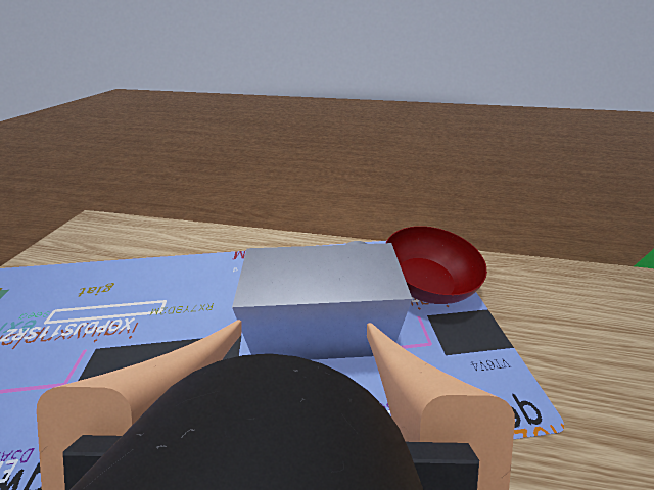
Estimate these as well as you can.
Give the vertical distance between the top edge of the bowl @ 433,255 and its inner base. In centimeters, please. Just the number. 4.2
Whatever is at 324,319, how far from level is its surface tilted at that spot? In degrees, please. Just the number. 90
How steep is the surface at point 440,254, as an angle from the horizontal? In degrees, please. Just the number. 45
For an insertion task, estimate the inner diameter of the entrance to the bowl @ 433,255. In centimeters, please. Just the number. 12.3
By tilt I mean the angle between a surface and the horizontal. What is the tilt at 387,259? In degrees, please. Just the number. 0
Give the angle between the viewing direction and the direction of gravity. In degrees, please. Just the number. 48
